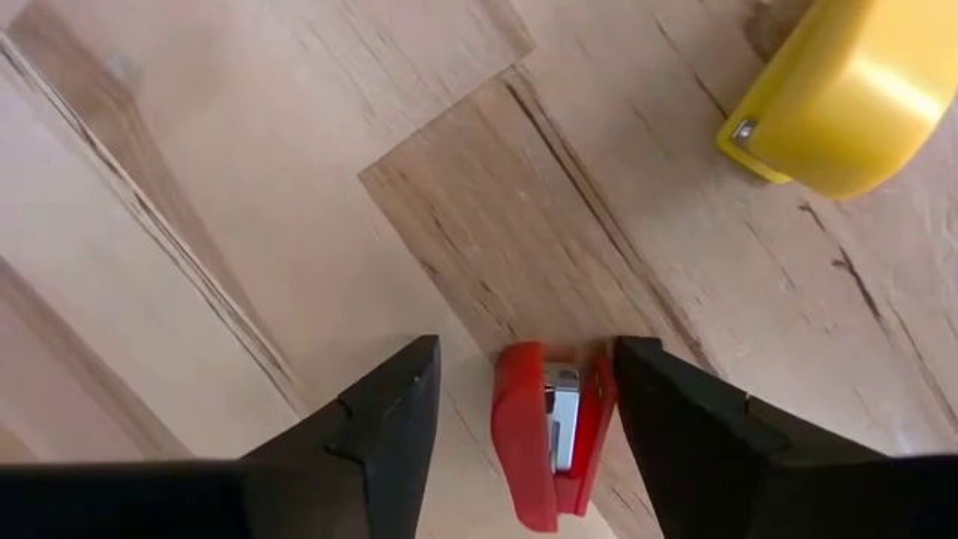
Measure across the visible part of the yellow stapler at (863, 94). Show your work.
Actual size ≈ 2.7 cm
Edges: (787, 37), (926, 141)
Apparent size = sqrt((926 - 787)^2 + (141 - 37)^2) = 174 px
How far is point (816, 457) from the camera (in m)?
0.058
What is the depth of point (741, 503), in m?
0.063
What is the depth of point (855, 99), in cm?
6.7
